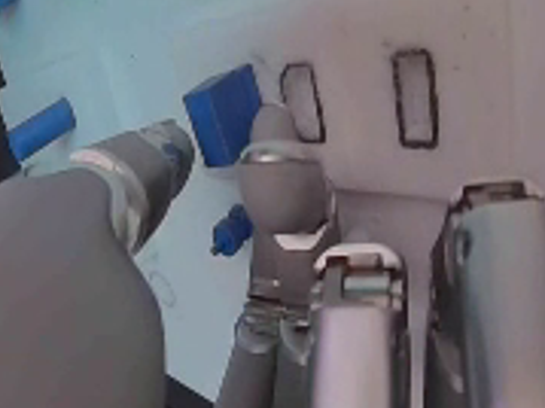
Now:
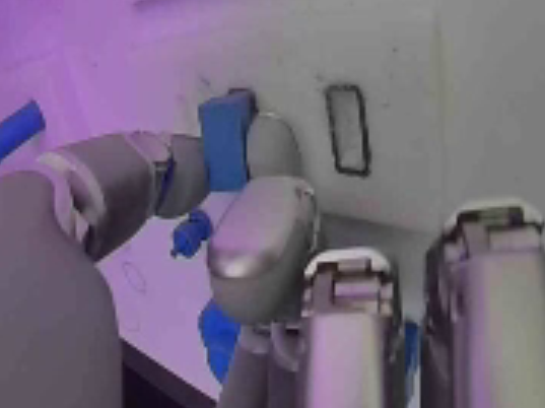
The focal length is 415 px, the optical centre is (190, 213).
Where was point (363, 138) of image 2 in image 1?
[432, 106]
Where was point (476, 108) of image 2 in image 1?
[544, 70]
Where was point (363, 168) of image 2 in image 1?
[431, 140]
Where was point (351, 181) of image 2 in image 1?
[417, 154]
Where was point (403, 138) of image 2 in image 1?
[472, 104]
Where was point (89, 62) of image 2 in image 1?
[127, 54]
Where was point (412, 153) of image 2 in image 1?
[481, 120]
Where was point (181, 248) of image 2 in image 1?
[221, 246]
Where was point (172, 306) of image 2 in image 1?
[201, 320]
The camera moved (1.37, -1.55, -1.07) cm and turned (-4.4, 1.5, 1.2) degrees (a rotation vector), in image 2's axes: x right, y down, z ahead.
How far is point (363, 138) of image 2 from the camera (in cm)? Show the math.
In image 1: (432, 106)
Lens distortion: too large to triangulate
Estimated depth: about 11.2 cm
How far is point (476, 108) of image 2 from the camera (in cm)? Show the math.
In image 1: (544, 70)
Lens distortion: too large to triangulate
Estimated depth: about 9.1 cm
